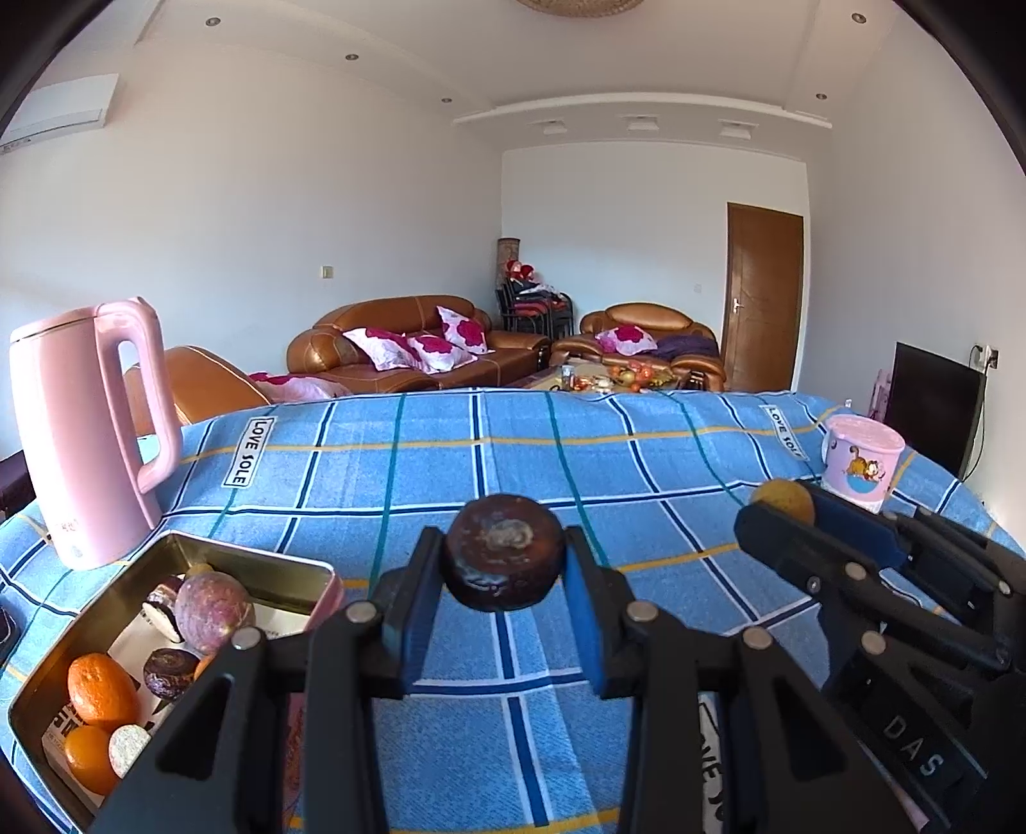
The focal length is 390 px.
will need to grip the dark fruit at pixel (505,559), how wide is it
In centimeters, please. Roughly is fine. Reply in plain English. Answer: A gripper closing on the dark fruit at pixel (505,559) needs an opening of about 3 centimeters.
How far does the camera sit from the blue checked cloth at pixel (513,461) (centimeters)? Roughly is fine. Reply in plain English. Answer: Looking through the camera, the blue checked cloth at pixel (513,461) is about 35 centimeters away.
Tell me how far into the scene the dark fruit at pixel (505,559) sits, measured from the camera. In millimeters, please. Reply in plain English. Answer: The estimated depth of the dark fruit at pixel (505,559) from the camera is 103 millimeters.
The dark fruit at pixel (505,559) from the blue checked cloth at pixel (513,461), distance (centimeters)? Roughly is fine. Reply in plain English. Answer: Taking depth into account, the dark fruit at pixel (505,559) and the blue checked cloth at pixel (513,461) are 25 centimeters apart.
